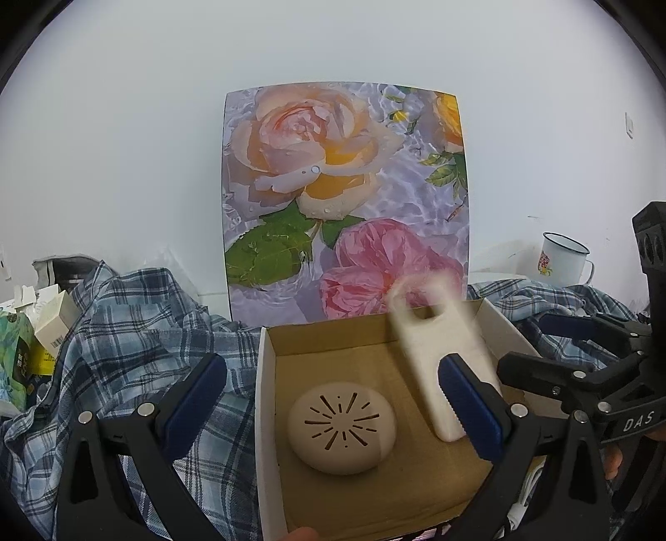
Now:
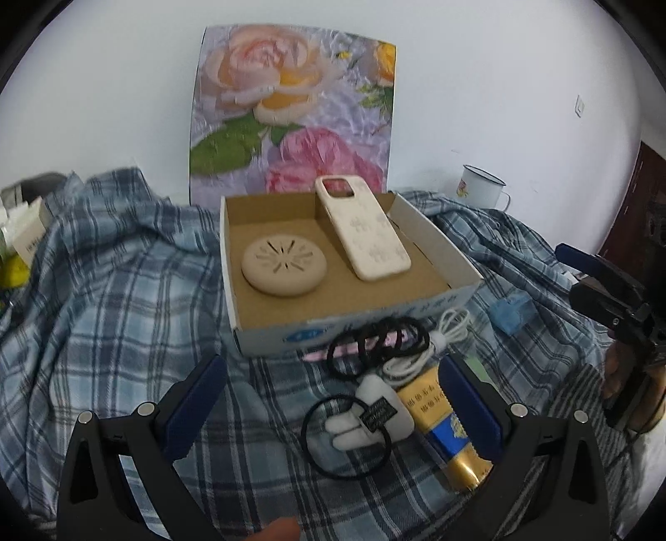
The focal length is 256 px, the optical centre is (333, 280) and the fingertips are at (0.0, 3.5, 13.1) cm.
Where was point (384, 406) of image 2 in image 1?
out of view
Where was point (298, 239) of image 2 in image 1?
[361, 390]
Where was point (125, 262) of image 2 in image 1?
[155, 388]
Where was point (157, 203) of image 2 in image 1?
[184, 327]
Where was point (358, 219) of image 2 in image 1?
[440, 355]
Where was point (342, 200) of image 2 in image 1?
[420, 327]
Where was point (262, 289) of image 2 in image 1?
[312, 465]
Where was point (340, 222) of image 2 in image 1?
[417, 359]
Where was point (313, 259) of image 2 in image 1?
[379, 422]
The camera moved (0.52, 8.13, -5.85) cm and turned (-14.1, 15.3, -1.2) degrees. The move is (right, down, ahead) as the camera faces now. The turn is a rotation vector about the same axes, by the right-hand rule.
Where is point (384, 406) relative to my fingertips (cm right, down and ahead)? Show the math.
Match in image 1: out of view, so can't triangulate
Estimated depth ≈ 13.3 cm
Right of the camera ≈ 2.9 cm
Down from the camera ≈ 7.2 cm
From the fingertips = (right, down, depth) - fingertips = (2.9, 7.2, 13.3) - (0.0, 3.5, 13.1) = (2.9, 3.7, 0.2) cm
Between the fingers? no
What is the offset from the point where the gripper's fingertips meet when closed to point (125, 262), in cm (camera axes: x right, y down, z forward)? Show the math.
Match in image 1: (155, 388)
Lens distortion: large, but it mostly cancels out here
With the camera's turn undone = (155, 388) rotated by (14.1, -15.3, 1.2) degrees = (47, 332)
Parallax in x = 47 - 125 = -78 px
Pixels from centre = 47 - 333 = -286 px
Depth = (focal length × move right - pixels from centre × move ahead) / parallax = (256 × 0.52 - (-286) × (-5.85)) / (-78) = (133.12 - 1673.1) / (-78) = -1539.98 / (-78) = 19.7 cm
Right of the camera ≈ -21.2 cm
Down from the camera ≈ -1.8 cm
From the fingertips = (right, down, depth) - fingertips = (-21.2, -1.8, 19.7) - (0.0, 3.5, 13.1) = (-21.2, -5.3, 6.6) cm
Between the fingers? no
